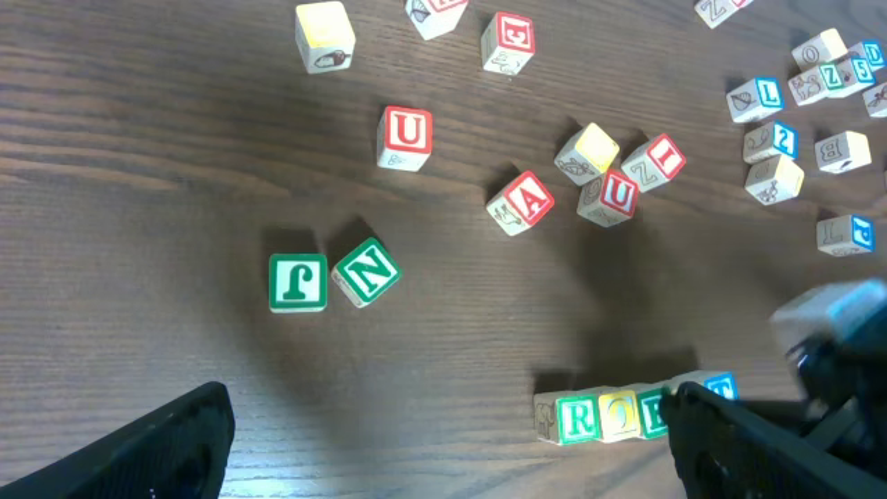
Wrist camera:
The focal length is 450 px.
end effector lateral offset to the yellow block at pixel (325, 22): 3.0 inches left.
the green block at pixel (297, 270) horizontal side vs hand: Left.
tool tip to the red-lettered cube at pixel (405, 137) along axis: 8.5 inches.
the green block at pixel (297, 270) z distance from camera: 9.8 inches.
